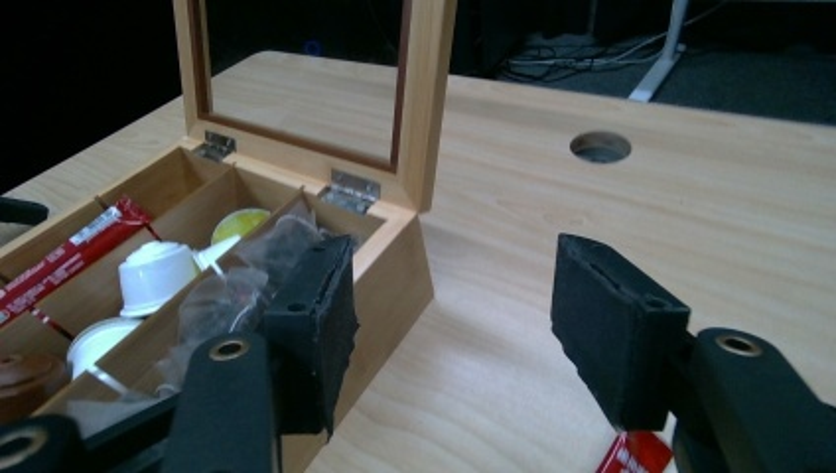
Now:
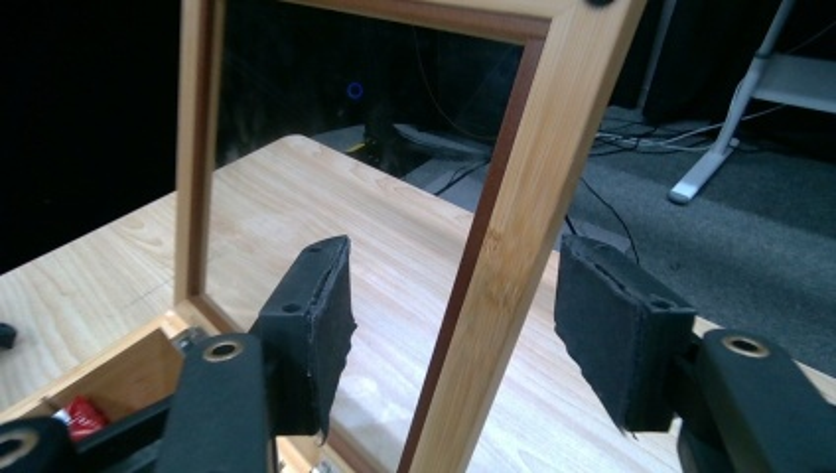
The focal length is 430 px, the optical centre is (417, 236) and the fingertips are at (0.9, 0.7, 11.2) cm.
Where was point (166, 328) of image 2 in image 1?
[185, 145]
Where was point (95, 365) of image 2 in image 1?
[132, 173]
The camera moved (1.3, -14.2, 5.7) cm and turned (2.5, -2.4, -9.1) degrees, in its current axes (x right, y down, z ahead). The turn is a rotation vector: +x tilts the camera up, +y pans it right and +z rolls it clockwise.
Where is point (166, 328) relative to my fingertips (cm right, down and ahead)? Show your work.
In image 1: (185, 145)
Lens distortion: small
Without the rotation = (185, 145) rotated by (-2.5, 2.4, 9.1) degrees = (225, 133)
Disparity in y = 133 − 328 = -195 px
Pixels from centre = 133 − 236 = -103 px
Depth = (focal length × move down − pixels from centre × move ahead) ÷ disparity = (430 × (-14.2) − (-103) × 5.7) ÷ (-195) = (-6106 − (-587.1)) ÷ (-195) = -5518.9 ÷ (-195) = 28.3 cm
Right of the camera = (x − centre x) × depth ÷ focal length = (166 − 417) × 28.3 ÷ 430 = -16.5 cm
Down from the camera = (y − centre y) × depth ÷ focal length = (328 − 236) × 28.3 ÷ 430 = 6.1 cm
Offset = (right, down, depth) − fingertips = (-16.5, 6.1, 28.3) − (0.9, 0.7, 11.2) = (-17.4, 5.4, 17.1) cm
Would closing now pinch that exact spot? no
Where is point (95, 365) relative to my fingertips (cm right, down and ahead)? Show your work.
In image 1: (132, 173)
Lens distortion: small
Without the rotation = (132, 173) rotated by (-2.5, 2.4, 9.1) degrees = (171, 152)
Disparity in y = 152 − 365 = -213 px
Pixels from centre = 152 − 236 = -84 px
Depth = (focal length × move down − pixels from centre × move ahead) ÷ disparity = (430 × (-14.2) − (-84) × 5.7) ÷ (-213) = (-6106 − (-478.8)) ÷ (-213) = -5627.2 ÷ (-213) = 26.4 cm
Right of the camera ≈ -20.0 cm
Down from the camera ≈ 8.0 cm
Offset = (right, down, depth) − fingertips = (-20.0, 8.0, 26.4) − (0.9, 0.7, 11.2) = (-20.9, 7.3, 15.2) cm
Would closing now pinch that exact spot? no
